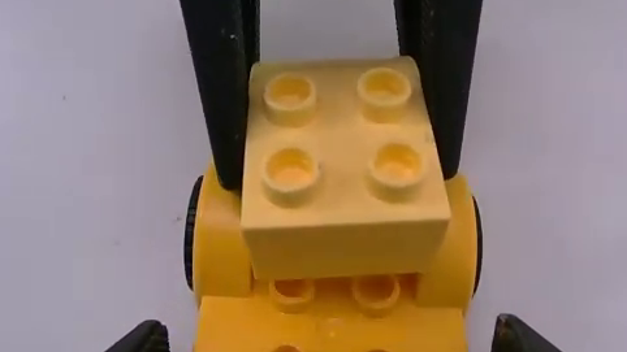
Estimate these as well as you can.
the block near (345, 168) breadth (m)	0.033
